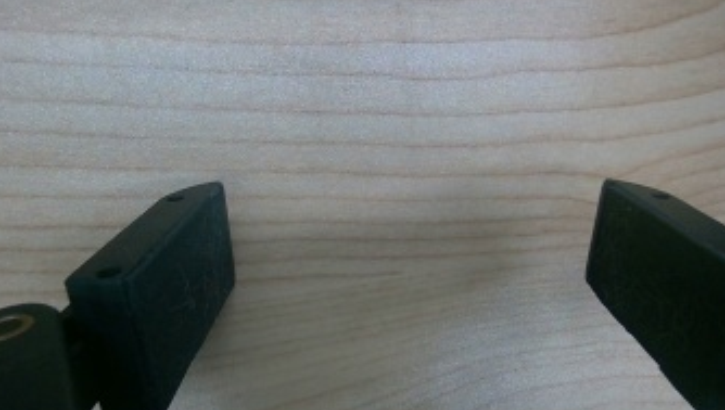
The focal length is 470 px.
**Question:** In terms of distance from the camera, does pixel (669, 46) exceed pixel (129, 178)?
Options: No | Yes
**Answer:** Yes

**Question:** Please tell me the depth of pixel (391, 29) as seen from the camera.
Options: 42.3 inches | 20.2 inches | 4.6 inches | 9.6 inches
**Answer:** 4.6 inches

**Question:** Is pixel (113, 254) more remote from the camera than pixel (346, 280)?
Options: Yes | No
**Answer:** No

